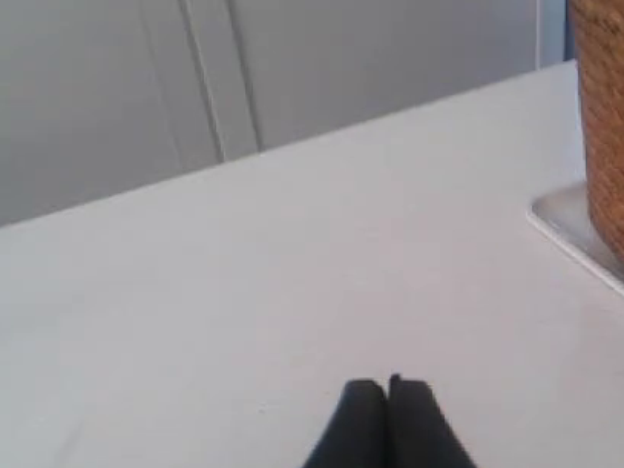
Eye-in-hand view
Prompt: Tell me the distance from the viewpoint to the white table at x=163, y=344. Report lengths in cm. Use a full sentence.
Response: Measured from the camera, the white table at x=163, y=344 is 51.1 cm away.

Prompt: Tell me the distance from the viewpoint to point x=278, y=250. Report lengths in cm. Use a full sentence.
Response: Measured from the camera, point x=278, y=250 is 59.9 cm away.

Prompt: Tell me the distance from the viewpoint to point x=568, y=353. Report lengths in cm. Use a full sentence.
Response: Measured from the camera, point x=568, y=353 is 43.3 cm away.

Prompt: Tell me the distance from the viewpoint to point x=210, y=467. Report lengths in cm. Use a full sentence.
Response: Measured from the camera, point x=210, y=467 is 40.1 cm away.

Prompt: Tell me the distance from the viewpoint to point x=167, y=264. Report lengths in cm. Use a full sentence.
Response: Measured from the camera, point x=167, y=264 is 60.7 cm away.

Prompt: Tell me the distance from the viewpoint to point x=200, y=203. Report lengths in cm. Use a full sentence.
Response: Measured from the camera, point x=200, y=203 is 70.5 cm away.

